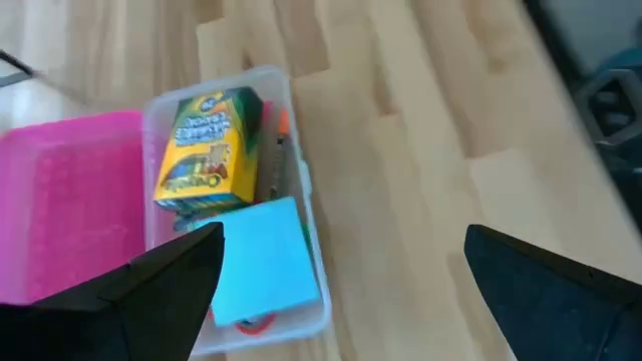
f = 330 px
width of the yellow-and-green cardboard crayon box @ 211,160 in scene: 73 millimeters
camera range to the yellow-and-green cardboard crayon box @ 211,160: 244 millimeters
